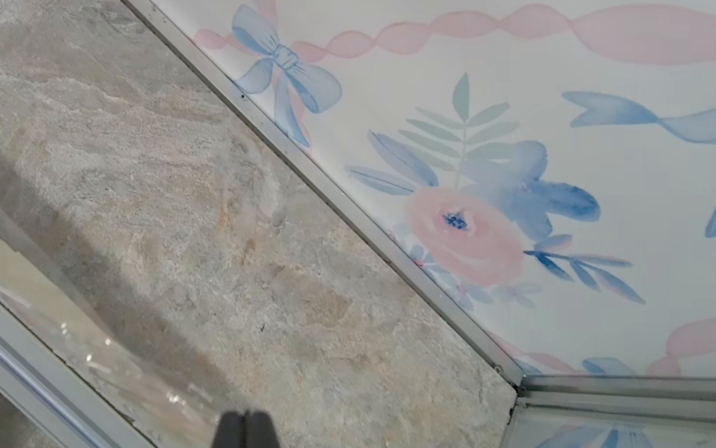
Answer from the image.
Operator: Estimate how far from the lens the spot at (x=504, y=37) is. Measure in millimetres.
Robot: roughly 396 mm
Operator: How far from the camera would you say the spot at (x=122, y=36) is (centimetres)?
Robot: roughly 47.3 cm
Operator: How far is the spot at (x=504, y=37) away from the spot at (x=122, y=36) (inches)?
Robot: roughly 15.2 in
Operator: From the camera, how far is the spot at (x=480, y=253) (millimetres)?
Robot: roughly 595 mm
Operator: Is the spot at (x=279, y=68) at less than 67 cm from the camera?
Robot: yes
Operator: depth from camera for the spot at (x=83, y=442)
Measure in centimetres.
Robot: roughly 35.9 cm
